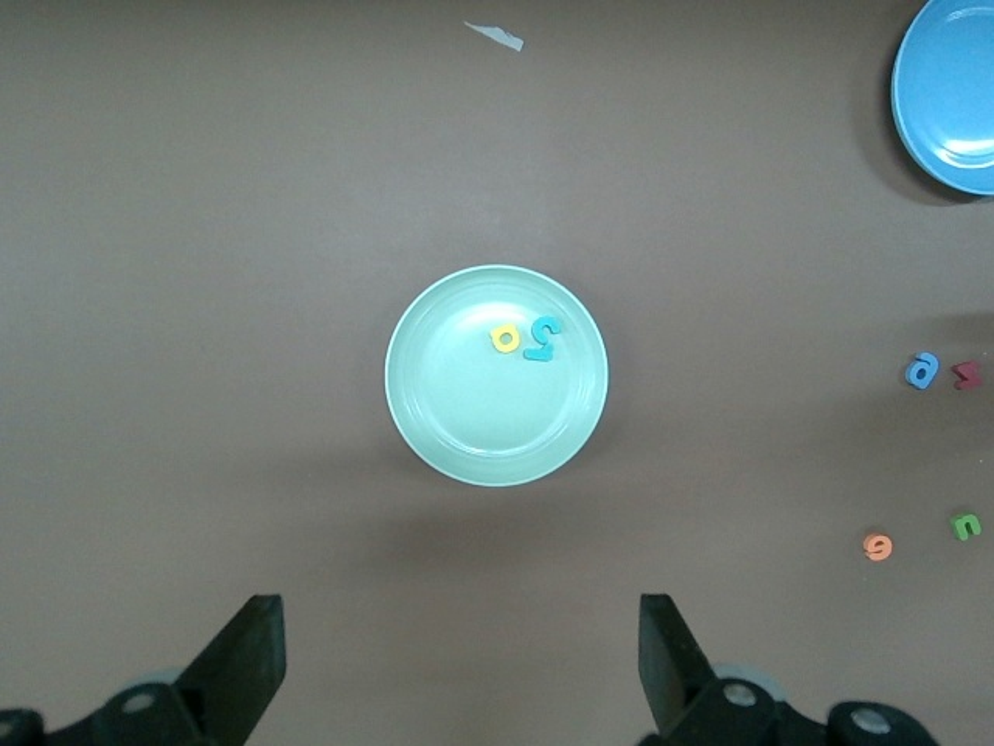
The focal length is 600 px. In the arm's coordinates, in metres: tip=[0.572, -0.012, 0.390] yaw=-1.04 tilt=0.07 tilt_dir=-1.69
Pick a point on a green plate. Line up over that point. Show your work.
Green plate: at (494, 392)
Where the gripper would land: (468, 393)
Offset right in the picture ≈ 0.024 m
Offset up in the picture ≈ 0.000 m
Picture right, in the arm's axes = (cos(yaw), sin(yaw)) = (cos(-1.04), sin(-1.04)) = (0.506, -0.862)
Picture up, in the arm's axes = (-sin(yaw), cos(yaw)) = (0.862, 0.506)
Move = offset right * picture right + offset up * picture up = 0.024 * (0.506, -0.862) + 0.000 * (0.862, 0.506) = (0.012, -0.021) m
Goal = tip + move = (0.572, -0.012) + (0.012, -0.021) = (0.584, -0.033) m
Length of the move = sqrt(0.012^2 + (-0.021)^2) = 0.024 m
Lined up before the move (within 0.02 m)? 0.024 >= 0.02, so no
